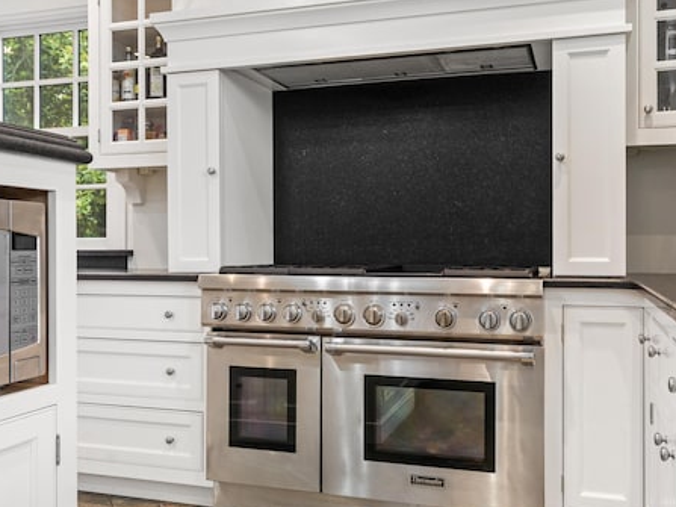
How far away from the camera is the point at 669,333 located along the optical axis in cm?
156

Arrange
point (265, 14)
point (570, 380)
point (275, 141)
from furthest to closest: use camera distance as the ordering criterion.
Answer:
point (275, 141)
point (265, 14)
point (570, 380)

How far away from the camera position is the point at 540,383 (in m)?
2.15

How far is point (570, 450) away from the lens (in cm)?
217

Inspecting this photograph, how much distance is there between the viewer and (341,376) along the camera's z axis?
7.73 feet

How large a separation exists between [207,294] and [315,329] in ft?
1.54

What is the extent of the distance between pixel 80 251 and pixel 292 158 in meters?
1.30

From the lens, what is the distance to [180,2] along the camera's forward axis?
289cm

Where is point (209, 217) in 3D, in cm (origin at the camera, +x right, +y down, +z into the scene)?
(-54, -15, 273)

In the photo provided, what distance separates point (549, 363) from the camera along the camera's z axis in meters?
2.18

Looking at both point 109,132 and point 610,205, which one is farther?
point 109,132

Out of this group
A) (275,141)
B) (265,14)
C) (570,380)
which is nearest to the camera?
(570,380)

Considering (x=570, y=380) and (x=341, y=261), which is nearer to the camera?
(x=570, y=380)

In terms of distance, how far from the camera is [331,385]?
237cm

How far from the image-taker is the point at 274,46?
259 centimetres

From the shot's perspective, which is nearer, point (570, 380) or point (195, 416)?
point (570, 380)

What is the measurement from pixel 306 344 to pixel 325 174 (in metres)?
0.96

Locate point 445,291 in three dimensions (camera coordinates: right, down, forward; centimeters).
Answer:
(37, 13, 220)

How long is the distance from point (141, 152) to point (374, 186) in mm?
1104

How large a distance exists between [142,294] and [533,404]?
1.58 m

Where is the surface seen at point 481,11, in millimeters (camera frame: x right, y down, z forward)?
(521, -878, 2315)

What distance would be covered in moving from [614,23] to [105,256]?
8.68 feet

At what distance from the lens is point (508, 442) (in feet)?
7.14
